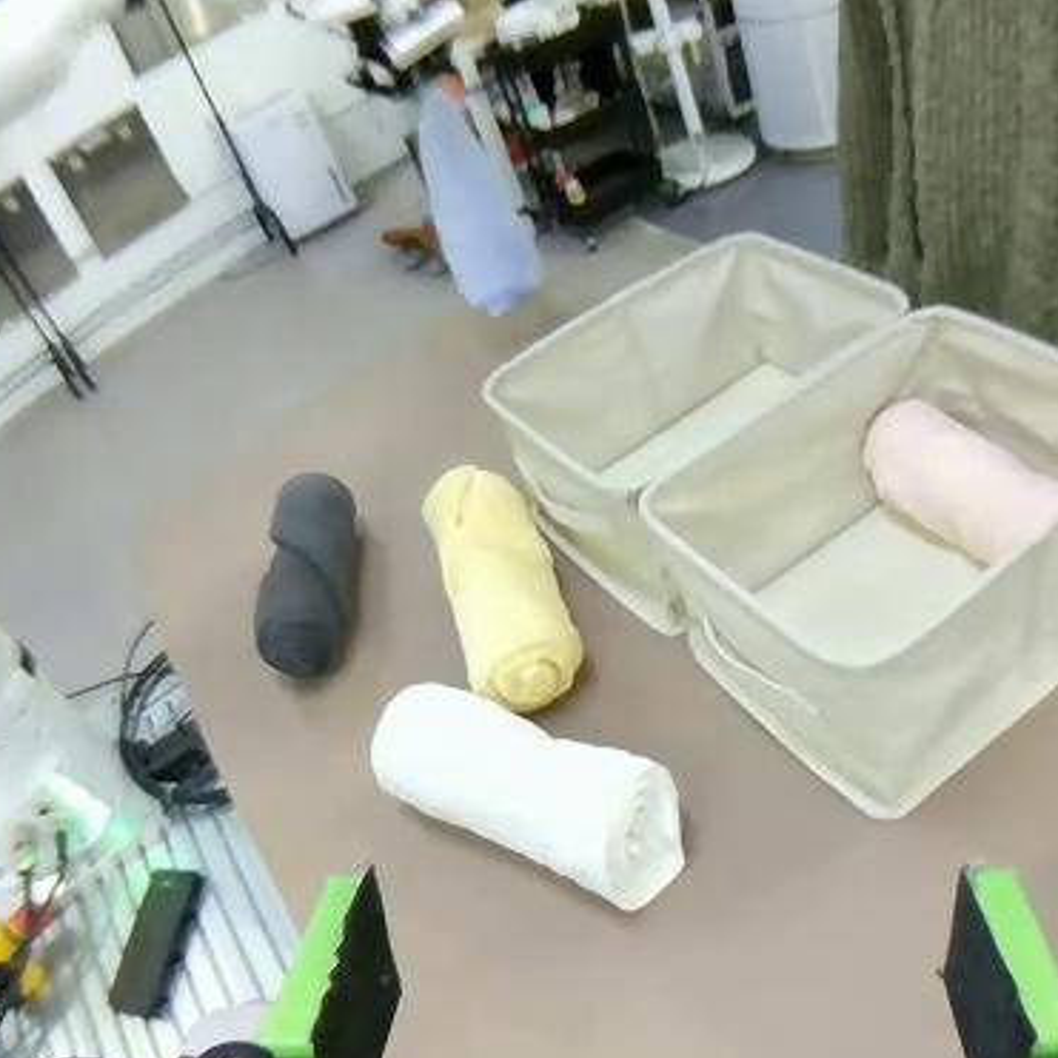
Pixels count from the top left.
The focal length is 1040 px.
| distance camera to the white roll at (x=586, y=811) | 57.6 centimeters. |
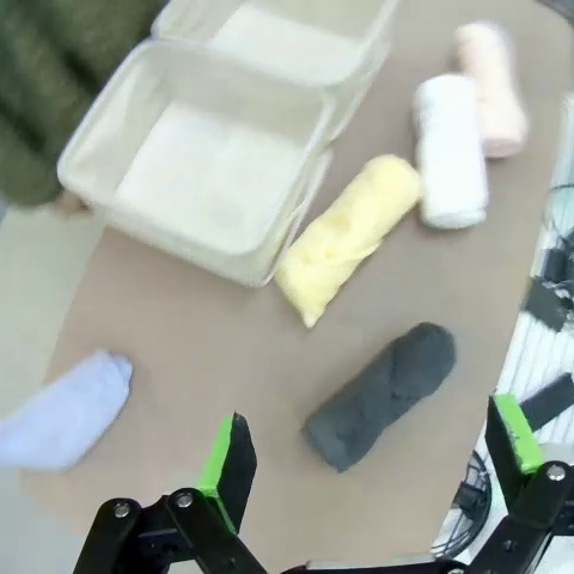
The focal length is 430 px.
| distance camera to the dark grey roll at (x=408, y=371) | 47.9 centimeters. |
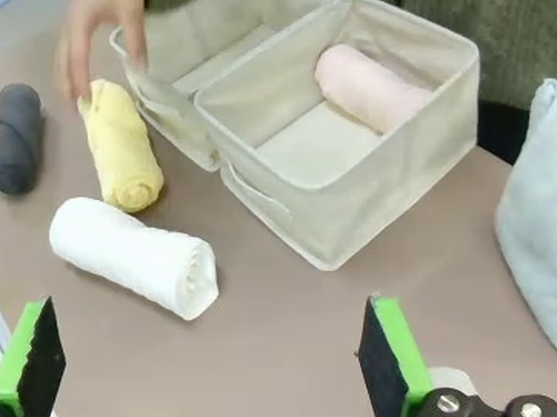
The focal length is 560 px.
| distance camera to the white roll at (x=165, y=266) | 57.4 centimeters. |
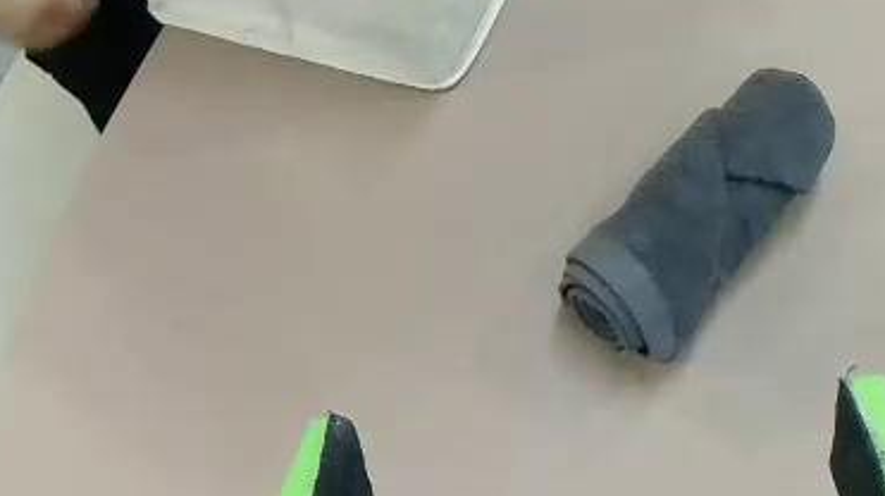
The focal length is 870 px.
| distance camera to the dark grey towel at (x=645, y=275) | 45.7 centimeters. |
